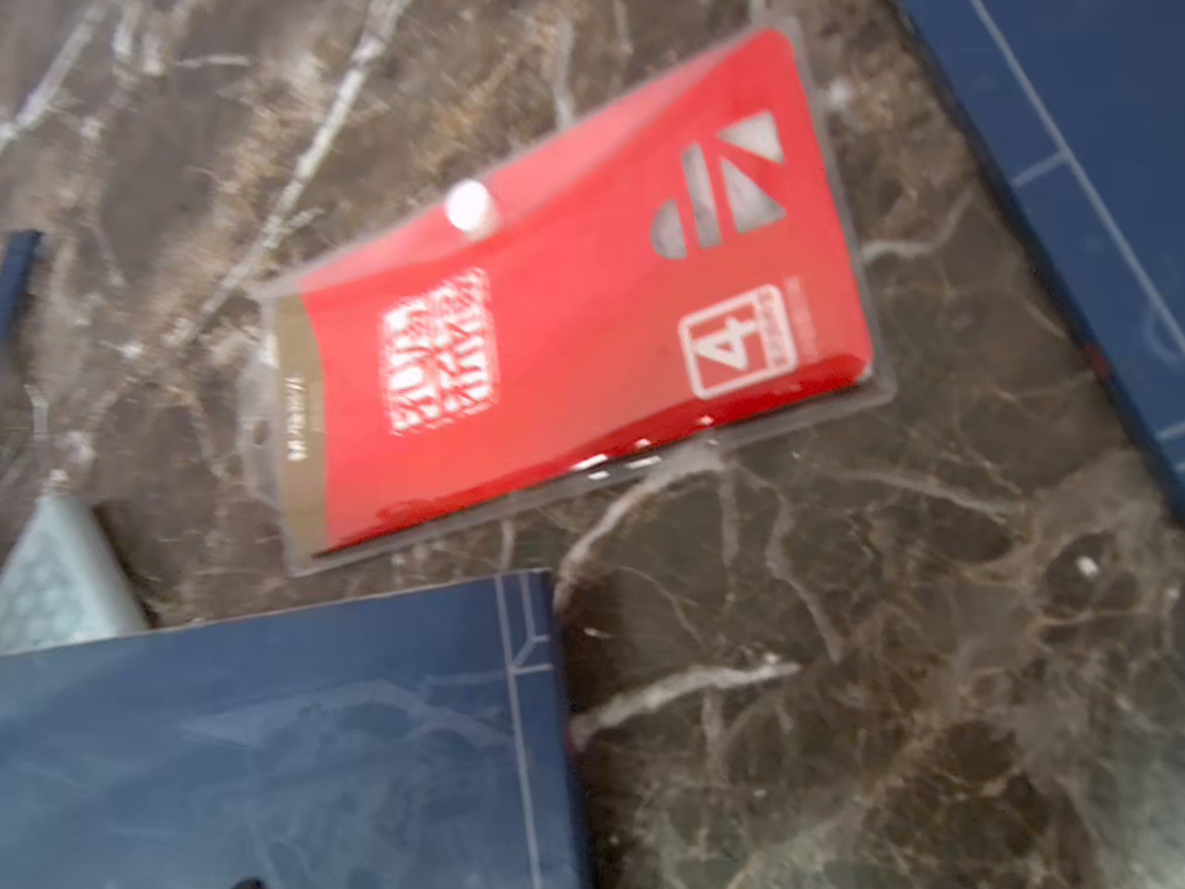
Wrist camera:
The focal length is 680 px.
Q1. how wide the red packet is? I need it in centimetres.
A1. about 8.2 cm

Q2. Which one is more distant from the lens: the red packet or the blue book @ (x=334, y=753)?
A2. the red packet

